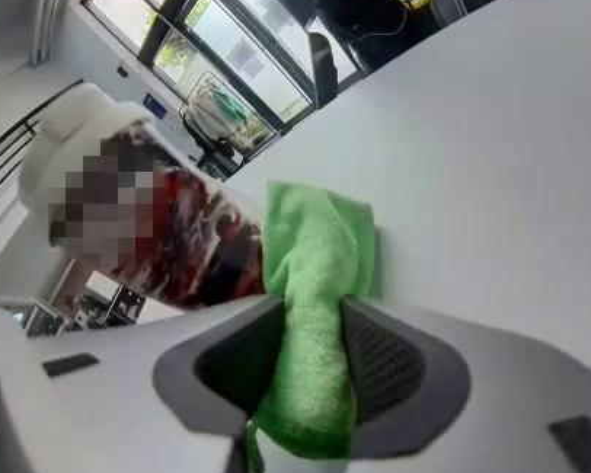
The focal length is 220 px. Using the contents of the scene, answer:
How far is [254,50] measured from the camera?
2.271m

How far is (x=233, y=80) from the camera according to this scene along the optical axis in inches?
103.87

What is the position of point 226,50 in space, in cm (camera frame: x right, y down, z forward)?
(-103.7, -252.4, 231.4)

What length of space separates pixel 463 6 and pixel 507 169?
96.16 inches

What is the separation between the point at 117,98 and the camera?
2886 mm

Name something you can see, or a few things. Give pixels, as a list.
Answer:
- green cloth (315,253)

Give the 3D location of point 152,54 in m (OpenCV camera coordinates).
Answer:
(-2.387, -2.719, 2.411)

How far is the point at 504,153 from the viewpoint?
0.124m

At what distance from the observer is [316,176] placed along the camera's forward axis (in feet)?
1.021

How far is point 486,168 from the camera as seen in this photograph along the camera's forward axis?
13.3 cm

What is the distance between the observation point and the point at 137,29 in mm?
2101

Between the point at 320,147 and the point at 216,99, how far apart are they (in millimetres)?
3047

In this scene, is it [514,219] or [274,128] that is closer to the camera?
[514,219]

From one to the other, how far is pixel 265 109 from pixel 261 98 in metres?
0.192

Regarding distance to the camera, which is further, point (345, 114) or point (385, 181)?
point (345, 114)

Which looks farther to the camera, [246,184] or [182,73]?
[182,73]

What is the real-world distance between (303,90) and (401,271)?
325.9cm

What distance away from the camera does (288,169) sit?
395 mm
